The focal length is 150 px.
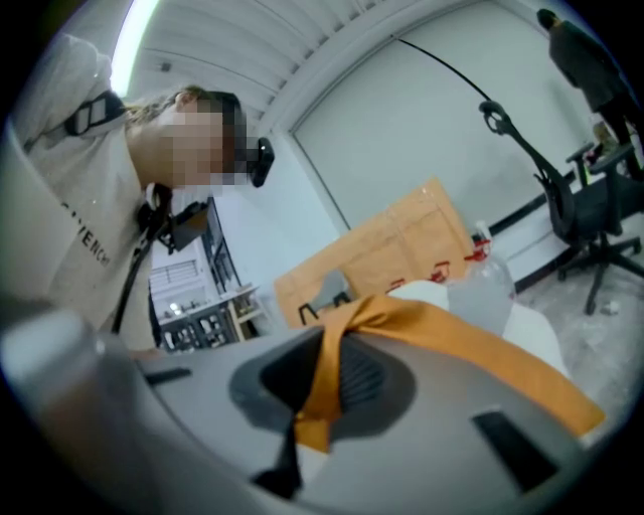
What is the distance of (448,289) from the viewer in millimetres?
495

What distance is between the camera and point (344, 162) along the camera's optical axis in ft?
4.46

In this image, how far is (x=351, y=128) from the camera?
4.048 ft

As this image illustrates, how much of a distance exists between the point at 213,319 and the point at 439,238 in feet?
8.23

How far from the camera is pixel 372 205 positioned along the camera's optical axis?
1296mm

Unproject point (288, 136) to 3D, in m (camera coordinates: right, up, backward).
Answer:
(-0.463, 1.449, -1.580)

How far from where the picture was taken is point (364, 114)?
3.693 feet

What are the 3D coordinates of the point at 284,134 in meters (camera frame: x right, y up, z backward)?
(-0.504, 1.449, -1.536)

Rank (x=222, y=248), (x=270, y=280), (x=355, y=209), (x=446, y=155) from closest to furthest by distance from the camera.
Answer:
(x=446, y=155)
(x=355, y=209)
(x=270, y=280)
(x=222, y=248)

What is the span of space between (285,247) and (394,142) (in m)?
1.55

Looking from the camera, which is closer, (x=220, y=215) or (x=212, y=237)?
(x=220, y=215)

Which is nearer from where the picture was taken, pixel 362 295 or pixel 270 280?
pixel 362 295

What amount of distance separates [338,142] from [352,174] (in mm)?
405

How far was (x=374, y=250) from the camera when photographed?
110.5 cm

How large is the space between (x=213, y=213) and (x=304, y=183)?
4.32 metres

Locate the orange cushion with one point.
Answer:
(473,346)

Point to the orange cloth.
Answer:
[320,387]

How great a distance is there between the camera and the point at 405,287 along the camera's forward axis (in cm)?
59.8

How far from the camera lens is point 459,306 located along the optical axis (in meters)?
0.42
